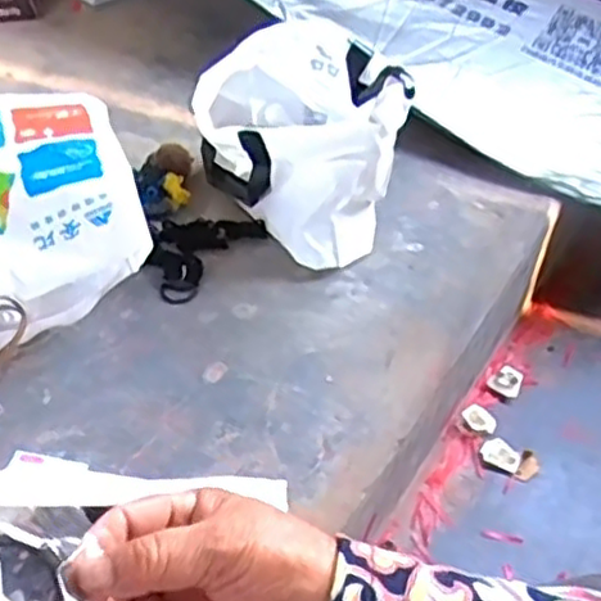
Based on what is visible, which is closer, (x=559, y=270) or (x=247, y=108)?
(x=247, y=108)

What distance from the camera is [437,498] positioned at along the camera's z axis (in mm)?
1043

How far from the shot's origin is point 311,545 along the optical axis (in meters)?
0.33

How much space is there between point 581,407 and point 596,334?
0.530 ft

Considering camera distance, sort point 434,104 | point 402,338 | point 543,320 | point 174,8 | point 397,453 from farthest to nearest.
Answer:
point 174,8 → point 434,104 → point 543,320 → point 402,338 → point 397,453

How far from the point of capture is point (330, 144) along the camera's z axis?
97.9 cm

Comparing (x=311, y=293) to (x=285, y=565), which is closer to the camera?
(x=285, y=565)

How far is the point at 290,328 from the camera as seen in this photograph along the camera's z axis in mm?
983

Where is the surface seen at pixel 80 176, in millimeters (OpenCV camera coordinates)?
(-251, -141, 933)

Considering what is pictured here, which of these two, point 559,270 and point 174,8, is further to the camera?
point 174,8

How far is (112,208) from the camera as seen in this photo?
905 millimetres

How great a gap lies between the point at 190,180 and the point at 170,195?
1.41 inches

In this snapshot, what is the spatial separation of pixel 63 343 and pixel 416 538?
1.581ft

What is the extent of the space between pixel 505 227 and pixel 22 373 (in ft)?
2.26

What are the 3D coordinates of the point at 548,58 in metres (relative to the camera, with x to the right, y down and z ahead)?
(0.425, -0.413, 1.448)

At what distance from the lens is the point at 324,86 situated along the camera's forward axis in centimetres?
116.2

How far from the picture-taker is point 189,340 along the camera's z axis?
0.95m

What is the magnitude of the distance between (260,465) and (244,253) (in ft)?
1.16

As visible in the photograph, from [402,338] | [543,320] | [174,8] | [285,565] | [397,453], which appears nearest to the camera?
[285,565]

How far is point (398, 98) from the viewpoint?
1.01 meters

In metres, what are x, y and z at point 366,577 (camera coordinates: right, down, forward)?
(0.026, 0.110, 0.321)

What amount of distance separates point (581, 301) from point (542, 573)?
51.9cm

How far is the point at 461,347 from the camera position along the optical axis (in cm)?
100.9
